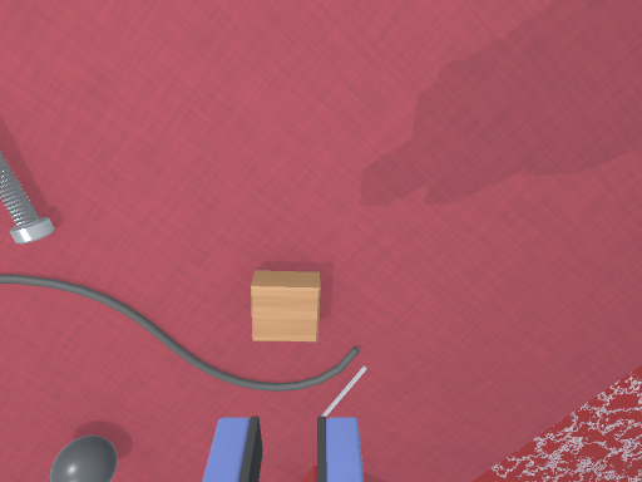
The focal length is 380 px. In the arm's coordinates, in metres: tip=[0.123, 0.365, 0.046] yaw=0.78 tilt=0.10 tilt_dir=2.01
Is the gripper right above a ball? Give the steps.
Ball: at (85, 461)
Where the gripper would land: (298, 259)
Error right in the image ≈ -0.141 m
Error up in the image ≈ -0.132 m
Image right, in the arm's axes = (cos(yaw), sin(yaw)) = (cos(0.78), sin(0.78)) = (0.711, 0.703)
Image up, in the arm's axes = (-sin(yaw), cos(yaw)) = (-0.703, 0.711)
Move = error right × image right + error up × image up = -0.141 × (0.711, 0.703) + (-0.132) × (-0.703, 0.711) = (-0.007, -0.193) m
Target = tip + move = (0.123, 0.365) + (-0.007, -0.193) = (0.116, 0.172) m
Length of the move = √((-0.007)² + (-0.193)²) = 0.193 m
Lined up (within 0.02 m)? 0.193 ≥ 0.02, so no
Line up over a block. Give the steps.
Block: at (285, 305)
Where the gripper would land: (298, 259)
Error right in the image ≈ -0.007 m
Error up in the image ≈ -0.018 m
Image right, in the arm's axes = (cos(yaw), sin(yaw)) = (cos(0.78), sin(0.78)) = (0.711, 0.703)
Image up, in the arm's axes = (-sin(yaw), cos(yaw)) = (-0.703, 0.711)
Move = error right × image right + error up × image up = -0.007 × (0.711, 0.703) + (-0.018) × (-0.703, 0.711) = (0.008, -0.018) m
Target = tip + move = (0.123, 0.365) + (0.008, -0.018) = (0.131, 0.347) m
Length of the move = √(0.008² + (-0.018)²) = 0.01970 m
Already lined up (within 0.02 m)? 0.01970 < 0.02, so yes
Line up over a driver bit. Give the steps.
Driver bit: at (345, 390)
Where the gripper would land: (298, 259)
Error right in the image ≈ 0.031 m
Error up in the image ≈ -0.101 m
Image right, in the arm's axes = (cos(yaw), sin(yaw)) = (cos(0.78), sin(0.78)) = (0.711, 0.703)
Image up, in the arm's axes = (-sin(yaw), cos(yaw)) = (-0.703, 0.711)
Move = error right × image right + error up × image up = 0.031 × (0.711, 0.703) + (-0.101) × (-0.703, 0.711) = (0.093, -0.050) m
Target = tip + move = (0.123, 0.365) + (0.093, -0.050) = (0.216, 0.315) m
Length of the move = √(0.093² + (-0.050)²) = 0.106 m
Already lined up (within 0.02 m)? 0.106 ≥ 0.02, so no
